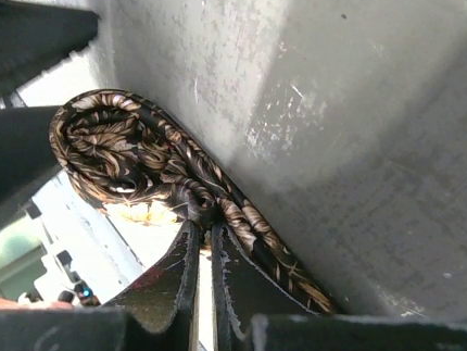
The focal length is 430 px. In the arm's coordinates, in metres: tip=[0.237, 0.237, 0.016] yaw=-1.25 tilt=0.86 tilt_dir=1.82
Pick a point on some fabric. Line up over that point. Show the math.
Fabric: at (122, 149)
Going straight down, the gripper lands at: (222, 218)
Offset right in the image ≈ -0.030 m
Offset up in the image ≈ 0.024 m
Image right, in the arm's axes = (cos(yaw), sin(yaw)) = (cos(-1.25), sin(-1.25)) = (0.315, -0.949)
Image up, in the arm's axes = (-sin(yaw), cos(yaw)) = (0.949, 0.315)
Move = offset right × image right + offset up × image up = -0.030 × (0.315, -0.949) + 0.024 × (0.949, 0.315) = (0.013, 0.036) m
Target = tip + move = (0.237, 0.237) + (0.013, 0.036) = (0.250, 0.273) m
Distance to move = √(0.013² + 0.036²) = 0.038 m
Lined up already (within 0.02 m)? 0.038 ≥ 0.02, so no
